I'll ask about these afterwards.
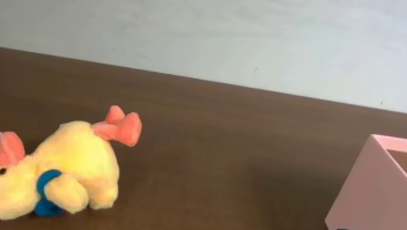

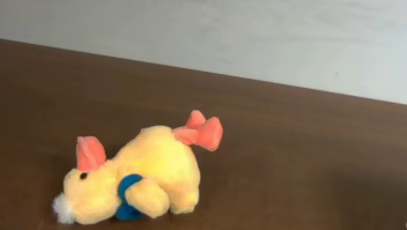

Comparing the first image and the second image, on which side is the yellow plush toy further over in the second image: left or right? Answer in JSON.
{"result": "right"}
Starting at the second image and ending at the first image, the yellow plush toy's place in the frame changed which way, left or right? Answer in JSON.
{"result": "left"}
